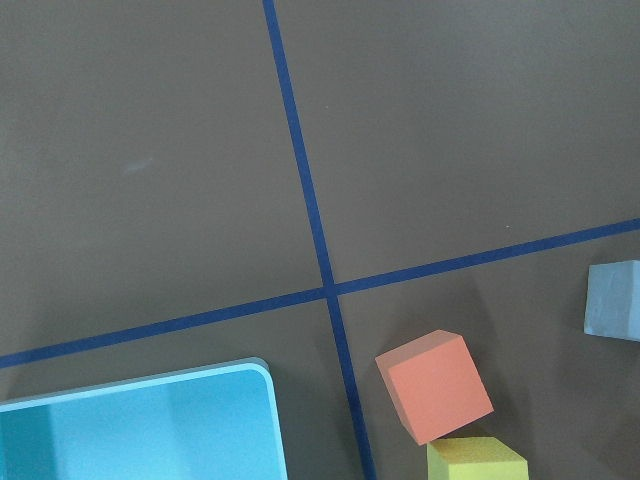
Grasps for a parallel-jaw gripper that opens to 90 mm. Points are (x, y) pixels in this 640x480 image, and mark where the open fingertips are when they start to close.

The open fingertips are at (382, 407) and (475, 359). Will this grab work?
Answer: Yes

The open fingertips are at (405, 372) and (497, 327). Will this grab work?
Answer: No

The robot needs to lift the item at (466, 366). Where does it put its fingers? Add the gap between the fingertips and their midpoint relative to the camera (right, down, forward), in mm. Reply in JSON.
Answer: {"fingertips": [[381, 403], [475, 360]], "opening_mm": 85, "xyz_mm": [88, 113, 377]}

